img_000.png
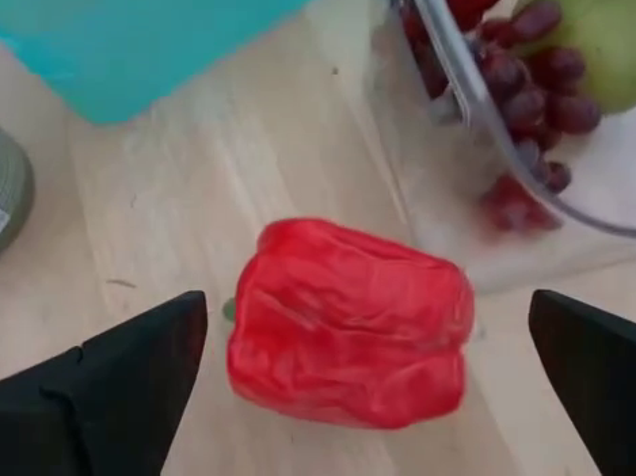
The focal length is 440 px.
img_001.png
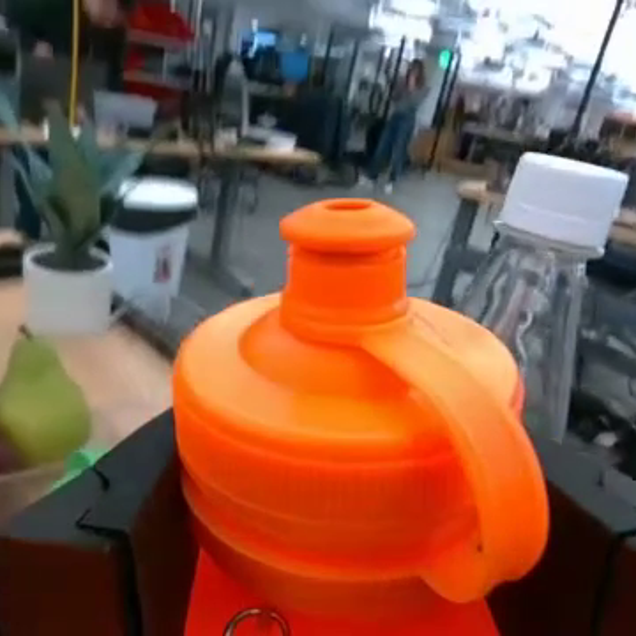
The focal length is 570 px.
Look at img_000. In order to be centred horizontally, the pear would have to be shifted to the left.
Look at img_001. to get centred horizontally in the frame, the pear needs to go right.
